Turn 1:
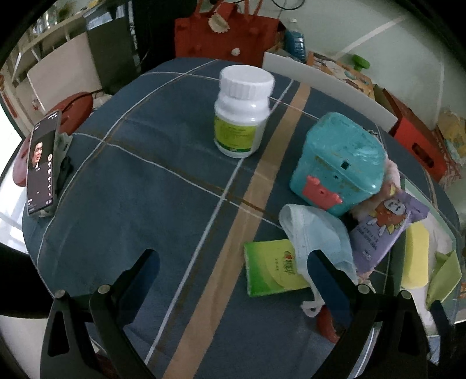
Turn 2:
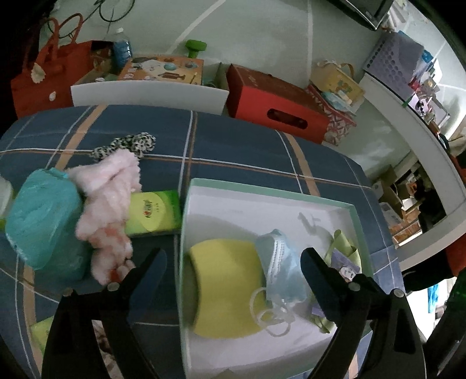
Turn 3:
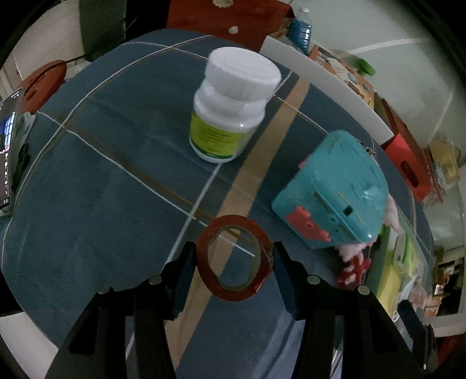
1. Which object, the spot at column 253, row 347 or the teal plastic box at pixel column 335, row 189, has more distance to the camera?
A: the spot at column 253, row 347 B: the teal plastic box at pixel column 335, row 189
A
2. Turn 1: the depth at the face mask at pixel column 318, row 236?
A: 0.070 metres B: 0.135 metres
B
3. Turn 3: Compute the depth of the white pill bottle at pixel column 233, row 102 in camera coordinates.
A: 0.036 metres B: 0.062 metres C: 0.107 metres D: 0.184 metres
C
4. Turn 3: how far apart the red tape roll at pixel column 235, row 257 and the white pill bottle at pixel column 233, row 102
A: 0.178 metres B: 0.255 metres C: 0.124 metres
C
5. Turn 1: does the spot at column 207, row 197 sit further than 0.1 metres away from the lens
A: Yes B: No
A
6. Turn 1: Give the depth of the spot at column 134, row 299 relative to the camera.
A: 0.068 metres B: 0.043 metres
A
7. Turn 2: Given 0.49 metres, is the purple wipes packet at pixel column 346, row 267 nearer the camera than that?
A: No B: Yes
B
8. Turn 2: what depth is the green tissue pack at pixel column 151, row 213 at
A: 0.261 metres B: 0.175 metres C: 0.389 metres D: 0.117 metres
B
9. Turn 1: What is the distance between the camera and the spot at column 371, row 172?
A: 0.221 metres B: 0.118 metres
B
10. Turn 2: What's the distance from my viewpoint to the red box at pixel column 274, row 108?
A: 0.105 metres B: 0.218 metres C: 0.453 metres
C
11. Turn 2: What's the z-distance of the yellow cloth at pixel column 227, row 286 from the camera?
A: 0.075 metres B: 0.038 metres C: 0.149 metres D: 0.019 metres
C
